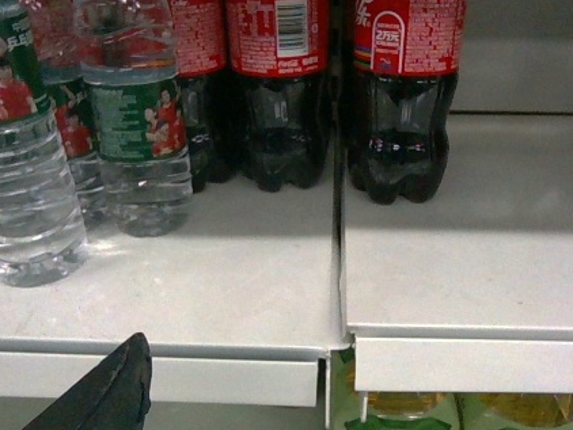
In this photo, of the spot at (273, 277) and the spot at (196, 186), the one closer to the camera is the spot at (273, 277).
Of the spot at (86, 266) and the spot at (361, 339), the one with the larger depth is the spot at (86, 266).
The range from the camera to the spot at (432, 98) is 0.384m.
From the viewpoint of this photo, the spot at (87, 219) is 0.416m away.
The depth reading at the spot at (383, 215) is 0.412m.
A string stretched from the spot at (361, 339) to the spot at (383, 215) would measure 0.135m.
